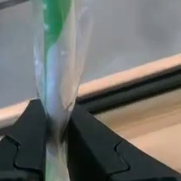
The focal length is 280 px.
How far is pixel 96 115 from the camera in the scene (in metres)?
0.34

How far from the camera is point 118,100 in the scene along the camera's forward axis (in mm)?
337

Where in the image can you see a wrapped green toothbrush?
(52,7)

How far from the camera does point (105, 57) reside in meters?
1.47

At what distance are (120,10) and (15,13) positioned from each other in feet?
2.05

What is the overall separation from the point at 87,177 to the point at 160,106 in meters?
0.28

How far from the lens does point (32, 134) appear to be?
77 mm

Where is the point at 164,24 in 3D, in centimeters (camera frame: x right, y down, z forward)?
(37.2, -34.1, 155.6)

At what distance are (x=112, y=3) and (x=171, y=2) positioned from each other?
313 mm

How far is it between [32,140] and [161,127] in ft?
0.88

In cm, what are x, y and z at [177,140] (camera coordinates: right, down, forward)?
(8.5, 5.0, 31.7)

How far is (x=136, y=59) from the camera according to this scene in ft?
4.74

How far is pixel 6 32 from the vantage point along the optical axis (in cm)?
159.7

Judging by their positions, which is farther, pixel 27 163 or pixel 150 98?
pixel 150 98

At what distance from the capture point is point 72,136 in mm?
85

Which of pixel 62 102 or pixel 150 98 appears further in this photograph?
pixel 150 98

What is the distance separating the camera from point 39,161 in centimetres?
6.4

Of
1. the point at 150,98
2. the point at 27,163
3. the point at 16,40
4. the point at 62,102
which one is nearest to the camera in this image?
the point at 27,163
